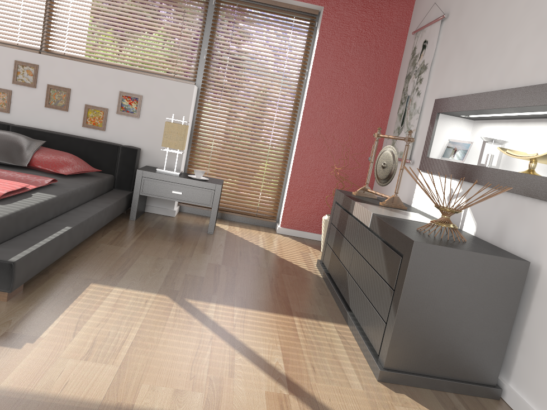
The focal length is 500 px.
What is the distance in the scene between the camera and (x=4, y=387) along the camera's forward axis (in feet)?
4.99

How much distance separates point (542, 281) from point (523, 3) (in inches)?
58.4

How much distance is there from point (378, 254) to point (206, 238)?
1870 millimetres

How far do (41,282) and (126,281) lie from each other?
0.42m

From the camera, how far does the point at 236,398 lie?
1721 mm

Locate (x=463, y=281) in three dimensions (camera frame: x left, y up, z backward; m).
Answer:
(-0.78, -0.31, -2.04)

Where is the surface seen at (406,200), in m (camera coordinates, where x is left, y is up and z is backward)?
(-1.01, 0.03, -3.77)

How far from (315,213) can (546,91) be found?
8.83 ft

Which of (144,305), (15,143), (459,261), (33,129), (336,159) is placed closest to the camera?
(459,261)

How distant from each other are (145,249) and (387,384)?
6.18ft

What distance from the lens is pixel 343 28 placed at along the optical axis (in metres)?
4.47

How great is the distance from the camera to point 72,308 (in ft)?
7.16

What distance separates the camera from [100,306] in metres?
2.26

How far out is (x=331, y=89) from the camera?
179 inches

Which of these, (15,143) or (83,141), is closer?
(15,143)

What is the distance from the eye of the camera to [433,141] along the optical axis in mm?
3464

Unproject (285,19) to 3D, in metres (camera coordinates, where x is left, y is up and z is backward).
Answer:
(-0.11, 1.72, -4.60)

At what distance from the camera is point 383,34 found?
14.8 feet

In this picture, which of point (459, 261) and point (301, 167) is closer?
point (459, 261)

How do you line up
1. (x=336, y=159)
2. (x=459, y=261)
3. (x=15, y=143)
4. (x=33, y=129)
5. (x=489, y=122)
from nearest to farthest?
(x=459, y=261) < (x=489, y=122) < (x=15, y=143) < (x=33, y=129) < (x=336, y=159)

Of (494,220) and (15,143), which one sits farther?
(15,143)

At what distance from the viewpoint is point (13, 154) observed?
11.8 feet

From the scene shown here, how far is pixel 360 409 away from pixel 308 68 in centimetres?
354
